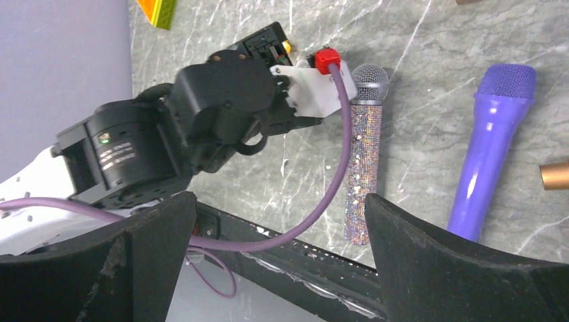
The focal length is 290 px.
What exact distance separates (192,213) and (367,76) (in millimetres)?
271

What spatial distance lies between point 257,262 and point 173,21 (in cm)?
53.1

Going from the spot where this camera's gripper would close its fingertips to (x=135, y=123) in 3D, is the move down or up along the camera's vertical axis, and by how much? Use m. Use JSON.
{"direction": "up", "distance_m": 0.048}

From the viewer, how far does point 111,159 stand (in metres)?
0.220

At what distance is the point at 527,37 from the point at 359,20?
0.185 metres

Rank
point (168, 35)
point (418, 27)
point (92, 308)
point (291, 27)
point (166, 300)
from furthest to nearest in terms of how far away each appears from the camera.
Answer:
point (168, 35) > point (291, 27) > point (418, 27) > point (166, 300) > point (92, 308)

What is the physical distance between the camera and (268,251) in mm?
538

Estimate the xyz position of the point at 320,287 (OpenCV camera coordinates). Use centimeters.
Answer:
(5.0, 20.9, 47.5)

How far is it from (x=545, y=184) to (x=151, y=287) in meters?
0.337

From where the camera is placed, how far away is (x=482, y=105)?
11.20 inches

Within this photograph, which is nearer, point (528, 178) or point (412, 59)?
point (528, 178)

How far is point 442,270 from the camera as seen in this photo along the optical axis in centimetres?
7.2

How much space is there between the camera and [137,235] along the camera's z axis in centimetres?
9.3

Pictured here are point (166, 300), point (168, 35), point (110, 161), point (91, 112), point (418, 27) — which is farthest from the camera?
point (91, 112)

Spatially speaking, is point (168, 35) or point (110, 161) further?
point (168, 35)

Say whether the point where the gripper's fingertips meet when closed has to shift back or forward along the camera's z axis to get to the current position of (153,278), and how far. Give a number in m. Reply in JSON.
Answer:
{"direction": "back", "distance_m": 0.045}

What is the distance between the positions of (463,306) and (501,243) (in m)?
0.333

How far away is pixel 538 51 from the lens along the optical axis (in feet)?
0.935

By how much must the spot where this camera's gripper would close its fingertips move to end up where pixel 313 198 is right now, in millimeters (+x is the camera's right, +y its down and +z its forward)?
(44, 44, 316)

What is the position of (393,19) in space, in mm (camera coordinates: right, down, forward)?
(129, -175, 360)

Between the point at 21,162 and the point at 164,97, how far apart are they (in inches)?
24.57

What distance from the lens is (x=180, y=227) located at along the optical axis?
127 mm

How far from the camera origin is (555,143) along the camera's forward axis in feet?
0.938

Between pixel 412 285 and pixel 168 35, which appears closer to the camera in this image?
pixel 412 285

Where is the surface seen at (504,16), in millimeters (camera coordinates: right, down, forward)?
(221, -148, 297)

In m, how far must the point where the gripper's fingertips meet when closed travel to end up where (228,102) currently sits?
0.088

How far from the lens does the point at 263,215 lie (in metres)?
0.536
